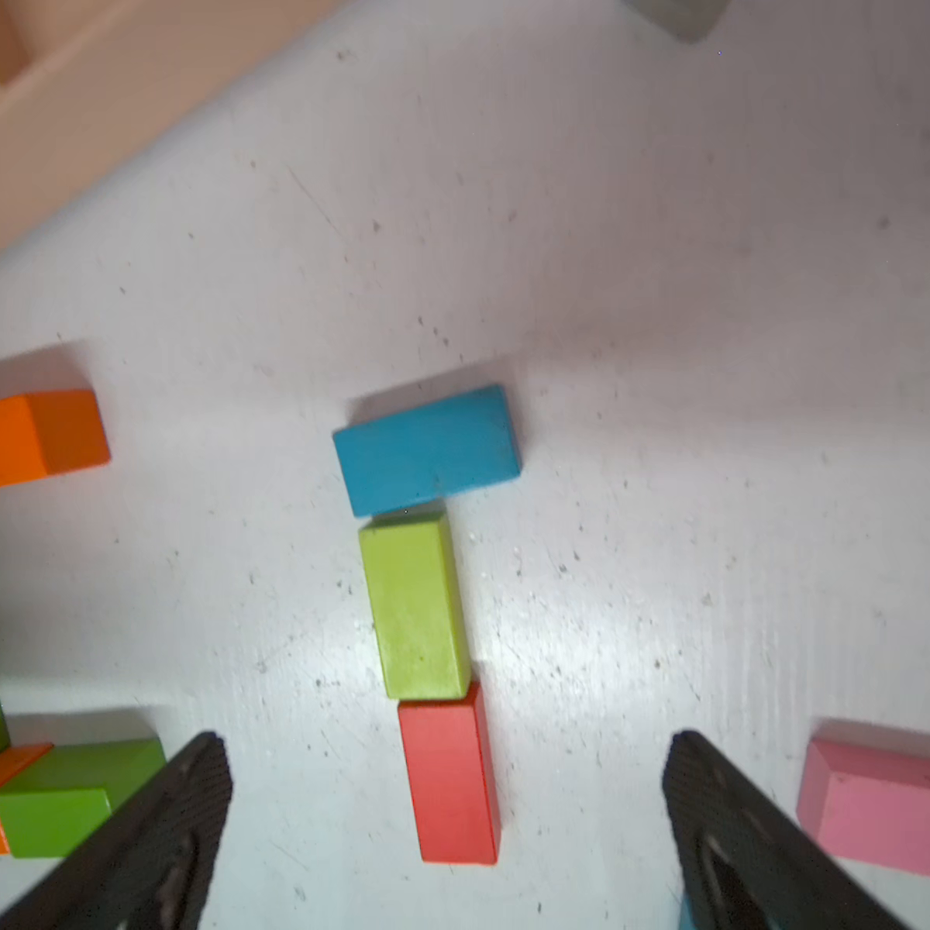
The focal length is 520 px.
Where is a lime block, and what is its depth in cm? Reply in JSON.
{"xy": [415, 604], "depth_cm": 18.4}
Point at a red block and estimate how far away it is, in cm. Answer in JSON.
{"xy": [452, 776], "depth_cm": 19.1}
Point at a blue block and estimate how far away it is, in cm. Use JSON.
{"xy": [428, 447], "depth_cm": 17.2}
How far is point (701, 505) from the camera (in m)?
0.172
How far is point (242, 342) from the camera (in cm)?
19.6
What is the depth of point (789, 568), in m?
0.170
